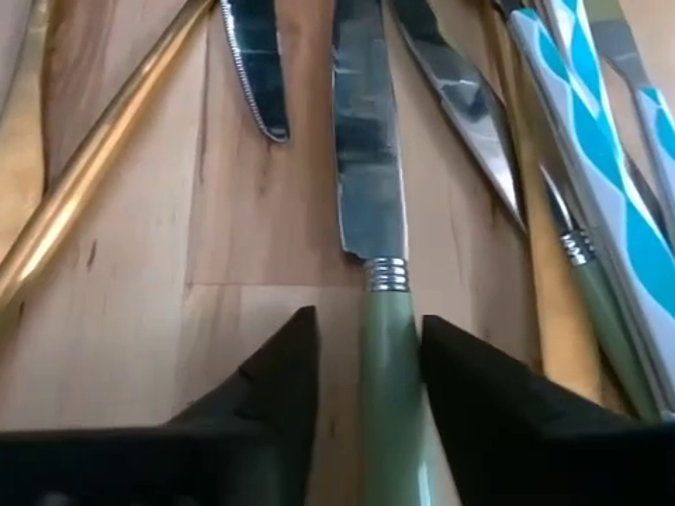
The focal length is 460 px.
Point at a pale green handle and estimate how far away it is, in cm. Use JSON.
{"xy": [393, 405], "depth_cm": 9.5}
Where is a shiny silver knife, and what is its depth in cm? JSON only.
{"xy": [246, 21], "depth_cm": 12.0}
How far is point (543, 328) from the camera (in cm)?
10.2
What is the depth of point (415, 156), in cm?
11.9
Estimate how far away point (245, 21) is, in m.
0.120
